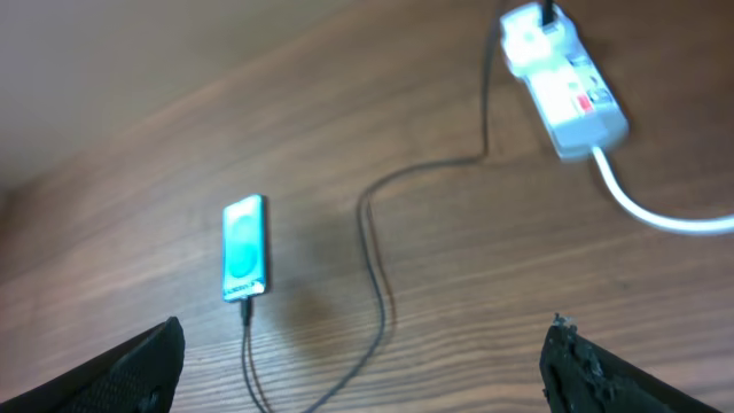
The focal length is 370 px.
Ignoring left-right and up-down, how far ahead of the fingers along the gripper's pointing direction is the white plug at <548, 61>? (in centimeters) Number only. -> 35.5
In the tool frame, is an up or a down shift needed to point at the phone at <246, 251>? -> down
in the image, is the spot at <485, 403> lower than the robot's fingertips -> yes
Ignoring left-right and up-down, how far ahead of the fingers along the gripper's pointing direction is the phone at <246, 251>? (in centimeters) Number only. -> 36.3
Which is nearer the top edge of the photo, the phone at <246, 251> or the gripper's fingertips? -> the phone at <246, 251>
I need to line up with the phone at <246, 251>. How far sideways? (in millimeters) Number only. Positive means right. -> -163
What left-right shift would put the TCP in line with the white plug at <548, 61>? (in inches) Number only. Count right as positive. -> 7.7
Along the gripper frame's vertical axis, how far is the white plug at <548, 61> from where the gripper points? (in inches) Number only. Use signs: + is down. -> -1.9
